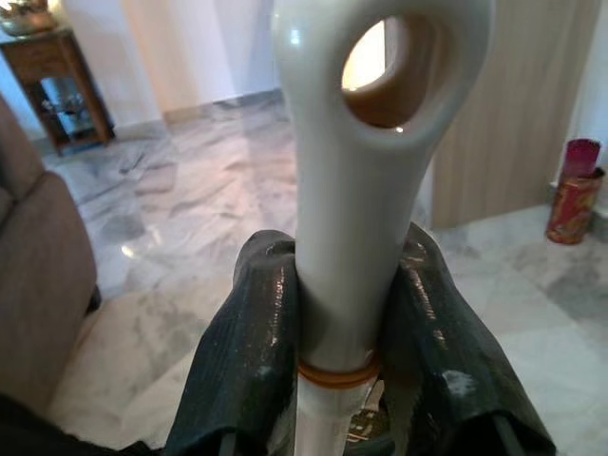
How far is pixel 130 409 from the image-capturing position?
2.947 feet

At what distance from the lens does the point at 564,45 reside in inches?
40.55

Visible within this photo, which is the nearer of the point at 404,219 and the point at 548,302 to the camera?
the point at 404,219

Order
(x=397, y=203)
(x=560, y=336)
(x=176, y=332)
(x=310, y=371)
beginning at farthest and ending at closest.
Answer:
(x=176, y=332)
(x=560, y=336)
(x=310, y=371)
(x=397, y=203)

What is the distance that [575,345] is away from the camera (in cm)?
89.4

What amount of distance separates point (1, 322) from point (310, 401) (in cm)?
95.3

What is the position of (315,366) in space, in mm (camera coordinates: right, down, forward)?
(2, 31, 85)

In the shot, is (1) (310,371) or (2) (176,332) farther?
(2) (176,332)

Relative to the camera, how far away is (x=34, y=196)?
93.5 centimetres

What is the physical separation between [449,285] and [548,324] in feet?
3.48

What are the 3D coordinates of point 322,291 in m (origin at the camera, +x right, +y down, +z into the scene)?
(0.003, 0.012, 0.073)

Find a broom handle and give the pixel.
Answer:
(369,142)

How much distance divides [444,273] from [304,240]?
0.03 metres

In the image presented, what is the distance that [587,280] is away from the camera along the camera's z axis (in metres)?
1.04

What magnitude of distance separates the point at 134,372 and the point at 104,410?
103 millimetres

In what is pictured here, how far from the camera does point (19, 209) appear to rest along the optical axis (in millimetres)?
883

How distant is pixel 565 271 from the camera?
42.41 inches

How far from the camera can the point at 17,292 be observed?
0.83m
